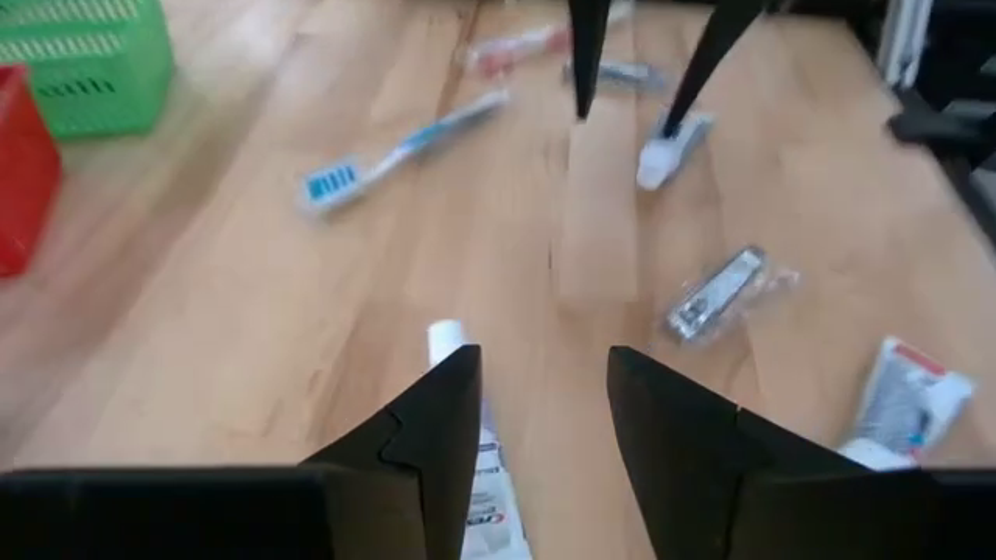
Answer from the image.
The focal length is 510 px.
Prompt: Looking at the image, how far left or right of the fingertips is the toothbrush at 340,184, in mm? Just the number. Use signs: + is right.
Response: -101

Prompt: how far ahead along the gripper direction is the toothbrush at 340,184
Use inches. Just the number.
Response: 7.3

